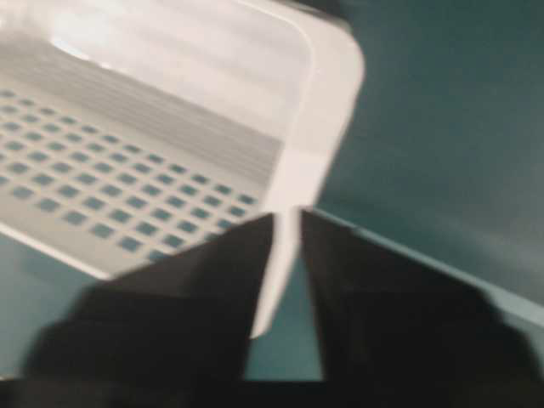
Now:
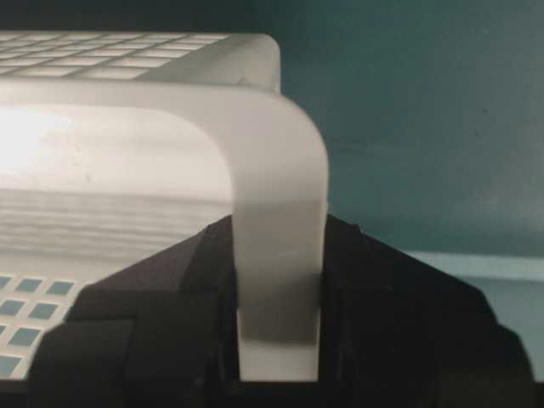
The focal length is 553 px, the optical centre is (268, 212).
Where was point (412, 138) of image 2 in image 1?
[415, 149]
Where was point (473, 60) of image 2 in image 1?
[479, 107]
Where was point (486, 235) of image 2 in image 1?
[443, 243]
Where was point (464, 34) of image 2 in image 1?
[479, 85]
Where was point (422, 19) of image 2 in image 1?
[453, 64]
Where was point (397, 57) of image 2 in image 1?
[426, 84]
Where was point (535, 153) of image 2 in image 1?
[499, 193]
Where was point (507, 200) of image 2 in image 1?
[467, 221]
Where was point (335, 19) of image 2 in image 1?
[392, 40]
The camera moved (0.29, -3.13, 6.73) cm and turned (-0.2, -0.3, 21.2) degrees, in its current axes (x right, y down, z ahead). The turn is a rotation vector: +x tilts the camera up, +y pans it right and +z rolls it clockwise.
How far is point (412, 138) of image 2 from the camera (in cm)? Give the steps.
In image 1: (415, 149)
Lens distortion: small
Corrected for the turn = (415, 149) rotated by (0.2, 0.3, -21.2) degrees = (385, 97)
Disparity in y = 97 − 138 = -41 px
Pixels from centre = 97 − 212 = -115 px
Depth = (focal length × move down − pixels from centre × move ahead) / disparity = (553 × (-3.13) − (-115) × 6.73) / (-41) = (-1730.89 − (-773.95)) / (-41) = -956.94 / (-41) = 23.3 cm
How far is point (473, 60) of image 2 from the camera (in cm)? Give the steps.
In image 1: (479, 107)
Lens distortion: small
Corrected for the turn = (479, 107) rotated by (0.2, 0.3, -21.2) degrees = (430, 35)
Disparity in x = 430 − 473 = -43 px
Pixels from centre = 430 − 268 = 162 px
Depth = (focal length × move right − pixels from centre × move ahead) / disparity = (553 × 0.29 − 162 × 6.73) / (-43) = (160.37 − 1090.26) / (-43) = -929.89 / (-43) = 21.6 cm
